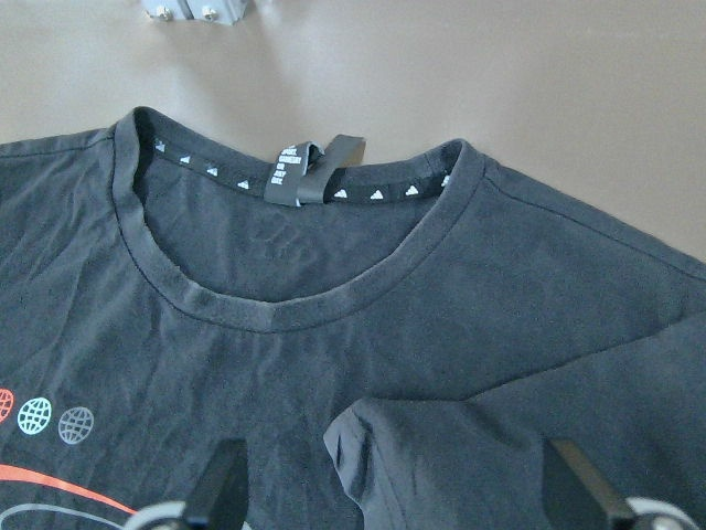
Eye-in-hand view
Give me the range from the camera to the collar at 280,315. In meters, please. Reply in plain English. Roughly 0.244 metres from the viewpoint.
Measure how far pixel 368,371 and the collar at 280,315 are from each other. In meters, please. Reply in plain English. 0.050 metres or so.
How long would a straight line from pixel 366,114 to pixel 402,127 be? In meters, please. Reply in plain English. The distance is about 0.023 metres.
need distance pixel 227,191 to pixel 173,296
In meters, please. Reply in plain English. They're about 0.065 metres apart.
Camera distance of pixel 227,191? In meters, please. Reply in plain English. Somewhere near 0.280 metres.
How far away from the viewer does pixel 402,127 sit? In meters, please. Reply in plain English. I'd say 0.289 metres.
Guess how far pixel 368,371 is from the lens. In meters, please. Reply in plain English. Somewhere near 0.233 metres.
